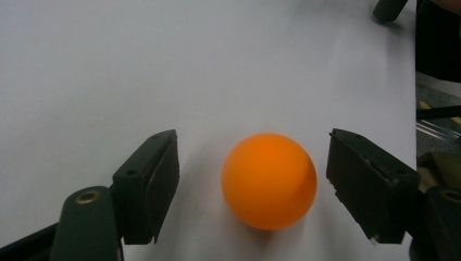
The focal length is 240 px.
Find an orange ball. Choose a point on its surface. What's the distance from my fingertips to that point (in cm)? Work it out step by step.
Where the fingertips would meet: pixel (250, 146), depth ≈ 11.4 cm
Orange ball: pixel (268, 177), depth ≈ 9.1 cm
Ahead = object depth − fingertip depth = 9.1 − 11.4 = -2.3 cm
Right of the fingertips ≈ 0.5 cm
Down from the fingertips ≈ 1.1 cm
Straight-line distance = √(ahead² + right² + down²) = √((-2.3)² + 0.5² + 1.1²) = 2.6 cm
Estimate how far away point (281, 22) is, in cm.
21.6
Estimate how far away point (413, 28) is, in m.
0.249
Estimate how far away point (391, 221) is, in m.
0.067
